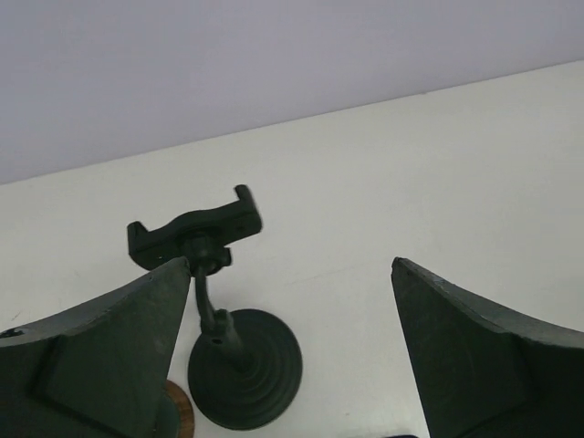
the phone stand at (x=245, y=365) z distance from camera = 33 cm
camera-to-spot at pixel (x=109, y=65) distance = 41 cm
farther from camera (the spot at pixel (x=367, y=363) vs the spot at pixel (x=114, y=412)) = the spot at pixel (x=367, y=363)
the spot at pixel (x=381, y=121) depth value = 54 cm
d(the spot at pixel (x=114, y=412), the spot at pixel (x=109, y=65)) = 43 cm
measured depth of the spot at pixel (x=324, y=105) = 55 cm
